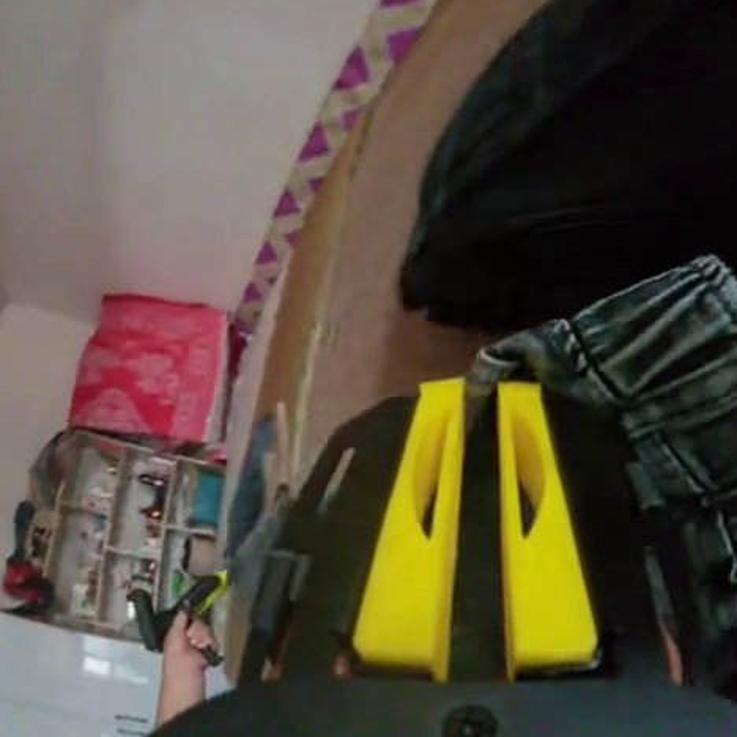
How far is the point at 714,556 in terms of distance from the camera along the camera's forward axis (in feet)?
0.428

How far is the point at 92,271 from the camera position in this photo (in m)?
2.863

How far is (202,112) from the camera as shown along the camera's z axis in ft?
6.200

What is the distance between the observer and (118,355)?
2.911m

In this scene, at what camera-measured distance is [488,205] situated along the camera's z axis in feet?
0.942

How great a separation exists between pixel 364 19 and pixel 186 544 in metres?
3.047

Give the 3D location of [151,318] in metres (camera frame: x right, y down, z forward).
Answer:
(-1.507, -0.343, 3.013)

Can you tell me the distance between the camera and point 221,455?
287.4 centimetres

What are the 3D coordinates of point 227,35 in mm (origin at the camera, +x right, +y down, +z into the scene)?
(-658, -1339, 1569)

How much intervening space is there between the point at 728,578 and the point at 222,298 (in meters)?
3.102

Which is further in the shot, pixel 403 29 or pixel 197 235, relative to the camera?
pixel 197 235

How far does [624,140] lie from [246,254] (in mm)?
2629

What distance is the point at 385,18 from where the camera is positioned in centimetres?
140.9

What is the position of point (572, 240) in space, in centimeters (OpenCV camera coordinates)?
(10.8, -7.2, 22.3)

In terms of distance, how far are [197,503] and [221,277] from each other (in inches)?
57.53

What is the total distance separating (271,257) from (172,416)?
3.817ft

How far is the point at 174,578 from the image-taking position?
2.736m

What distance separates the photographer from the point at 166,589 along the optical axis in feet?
8.830

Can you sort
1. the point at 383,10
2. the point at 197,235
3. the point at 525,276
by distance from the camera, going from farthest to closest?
the point at 197,235 > the point at 383,10 > the point at 525,276

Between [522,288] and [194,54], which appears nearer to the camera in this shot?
[522,288]

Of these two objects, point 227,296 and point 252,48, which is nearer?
point 252,48

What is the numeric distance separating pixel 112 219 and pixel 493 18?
251.4cm

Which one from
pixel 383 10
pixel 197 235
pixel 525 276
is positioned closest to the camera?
pixel 525 276
